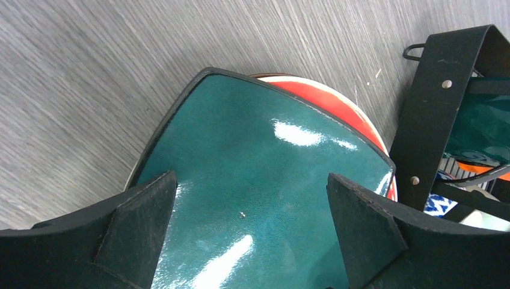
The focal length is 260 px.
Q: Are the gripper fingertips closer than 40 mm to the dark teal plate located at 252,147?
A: Yes
